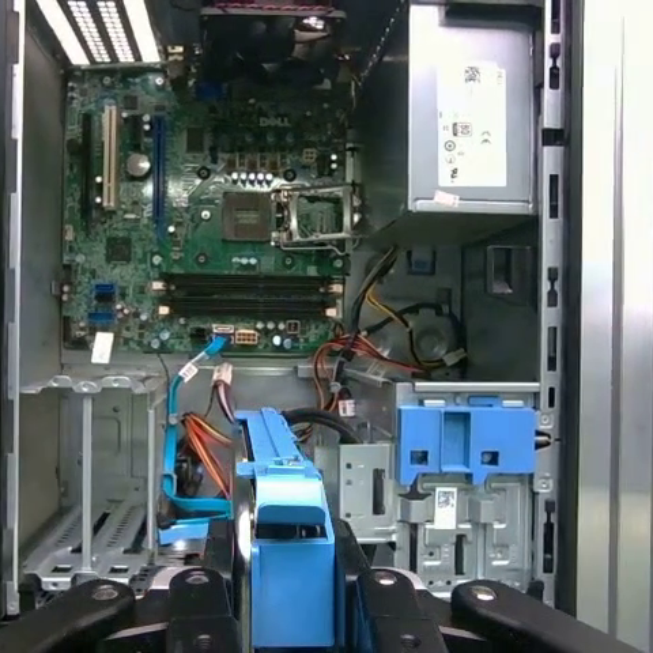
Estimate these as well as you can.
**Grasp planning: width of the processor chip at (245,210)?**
4.2cm

